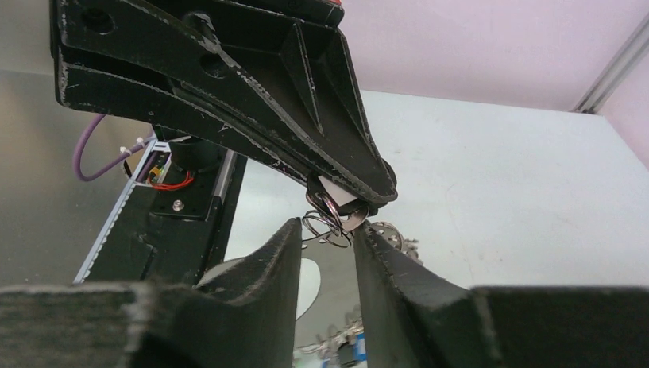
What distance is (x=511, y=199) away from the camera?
1.703ft

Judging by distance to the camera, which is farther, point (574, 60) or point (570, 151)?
point (574, 60)

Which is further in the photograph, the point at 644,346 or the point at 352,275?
the point at 352,275

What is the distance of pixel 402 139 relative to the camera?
58.7cm

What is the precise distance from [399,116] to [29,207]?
0.57 meters

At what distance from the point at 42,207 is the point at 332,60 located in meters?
0.47

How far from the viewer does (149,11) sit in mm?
96

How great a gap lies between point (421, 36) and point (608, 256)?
0.48 m

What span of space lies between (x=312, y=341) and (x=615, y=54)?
789 millimetres

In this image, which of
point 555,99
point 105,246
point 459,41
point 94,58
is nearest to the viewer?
point 94,58

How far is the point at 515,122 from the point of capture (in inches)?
25.63

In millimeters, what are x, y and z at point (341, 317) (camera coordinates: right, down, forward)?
(19, 149, 379)

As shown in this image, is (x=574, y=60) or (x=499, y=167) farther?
(x=574, y=60)

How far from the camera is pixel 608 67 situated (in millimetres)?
683

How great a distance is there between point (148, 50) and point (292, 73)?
54mm

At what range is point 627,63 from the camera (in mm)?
654

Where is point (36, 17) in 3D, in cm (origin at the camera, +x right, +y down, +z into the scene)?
(-9.4, -5.4, 11.2)

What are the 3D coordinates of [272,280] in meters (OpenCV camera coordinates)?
(-0.012, 0.022, 0.079)

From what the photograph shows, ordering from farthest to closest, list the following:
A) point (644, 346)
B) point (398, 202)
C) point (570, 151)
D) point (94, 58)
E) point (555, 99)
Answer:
point (555, 99)
point (570, 151)
point (398, 202)
point (94, 58)
point (644, 346)

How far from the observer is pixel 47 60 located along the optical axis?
0.400 ft

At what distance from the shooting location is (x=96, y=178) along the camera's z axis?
1.414 feet

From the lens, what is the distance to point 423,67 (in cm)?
71.0

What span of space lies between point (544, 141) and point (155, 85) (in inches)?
27.09
